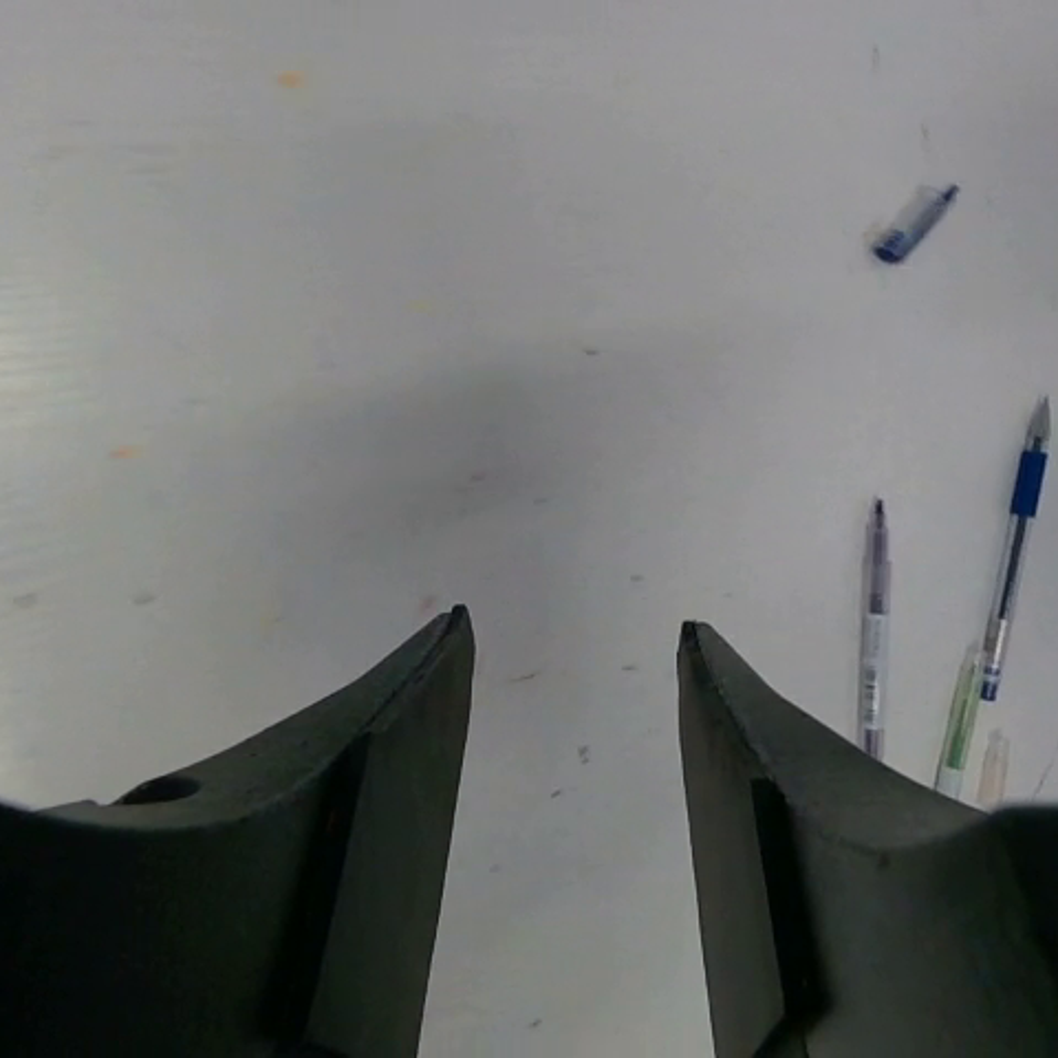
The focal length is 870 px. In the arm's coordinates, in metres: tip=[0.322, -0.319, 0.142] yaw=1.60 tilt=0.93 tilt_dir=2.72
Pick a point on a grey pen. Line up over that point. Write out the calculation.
Grey pen: at (873, 629)
Spot straight below the gripper: (382, 564)
Offset right in the picture ≈ 0.198 m
Offset up in the picture ≈ -0.036 m
Picture right, in the arm's axes = (cos(yaw), sin(yaw)) = (cos(1.60), sin(1.60)) = (-0.029, 1.000)
Picture up, in the arm's axes = (-sin(yaw), cos(yaw)) = (-1.000, -0.029)
Move = offset right × picture right + offset up × picture up = 0.198 × (-0.029, 1.000) + (-0.036) × (-1.000, -0.029) = (0.030, 0.199) m
New position = tip + move = (0.322, -0.319) + (0.030, 0.199) = (0.352, -0.120) m
Distance to move = √(0.030² + 0.199²) = 0.201 m
Lined up to begin with (within 0.02 m)? 0.201 ≥ 0.02, so no
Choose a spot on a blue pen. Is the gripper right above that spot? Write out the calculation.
Blue pen: at (1015, 552)
Spot straight below the gripper: (382, 564)
Offset right in the picture ≈ 0.279 m
Offset up in the picture ≈ -0.007 m
Picture right, in the arm's axes = (cos(yaw), sin(yaw)) = (cos(1.60), sin(1.60)) = (-0.029, 1.000)
Picture up, in the arm's axes = (-sin(yaw), cos(yaw)) = (-1.000, -0.029)
Move = offset right × picture right + offset up × picture up = 0.279 × (-0.029, 1.000) + (-0.007) × (-1.000, -0.029) = (-0.001, 0.279) m
New position = tip + move = (0.322, -0.319) + (-0.001, 0.279) = (0.321, -0.040) m
Distance to move = √((-0.001)² + 0.279²) = 0.279 m
Lined up (within 0.02 m)? 0.279 ≥ 0.02, so no
